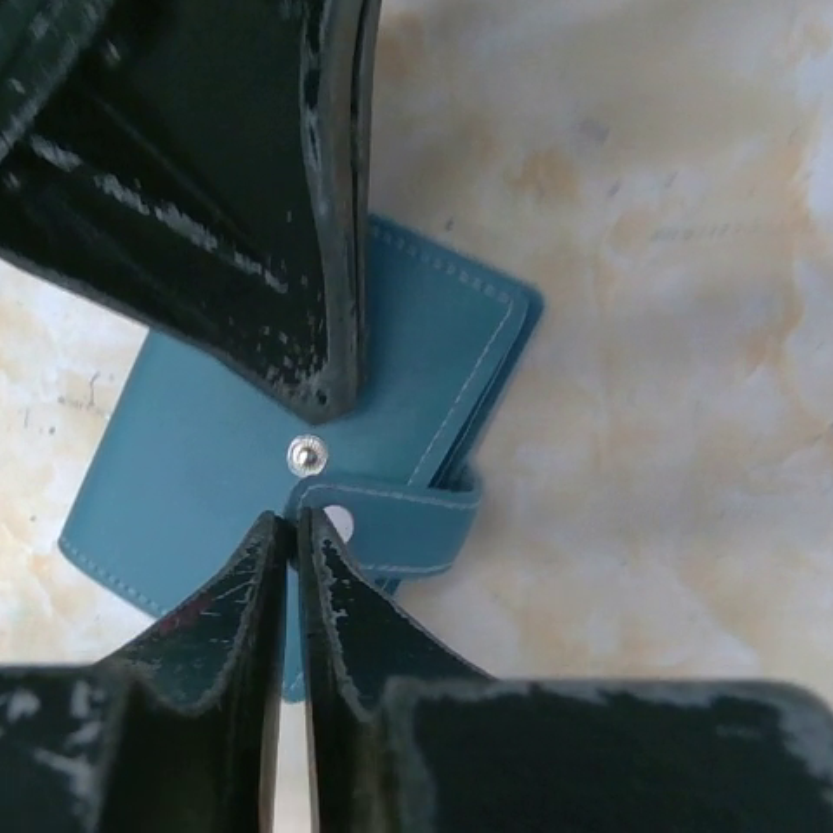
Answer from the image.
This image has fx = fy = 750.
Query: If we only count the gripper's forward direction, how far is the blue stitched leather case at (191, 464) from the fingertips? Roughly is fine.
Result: 0.02 metres
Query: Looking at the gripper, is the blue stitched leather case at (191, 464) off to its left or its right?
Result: Left
